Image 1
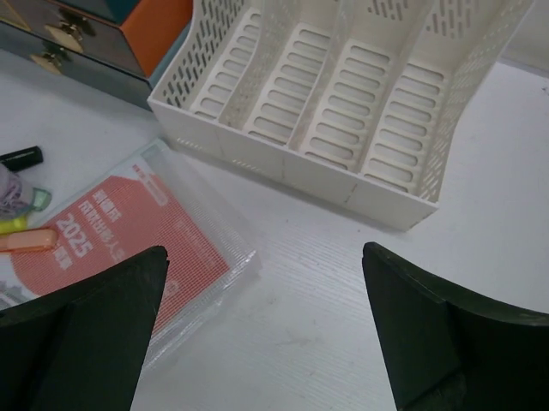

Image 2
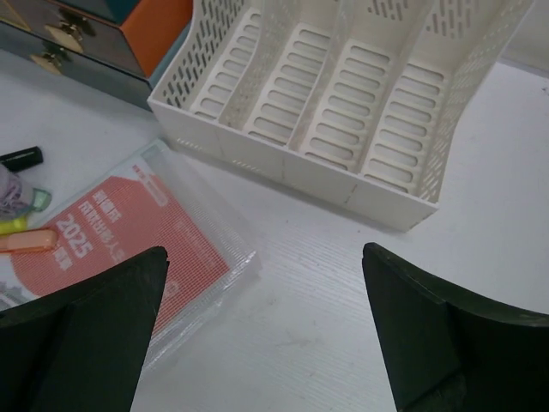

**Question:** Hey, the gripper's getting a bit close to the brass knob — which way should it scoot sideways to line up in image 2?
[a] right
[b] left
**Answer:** [b] left

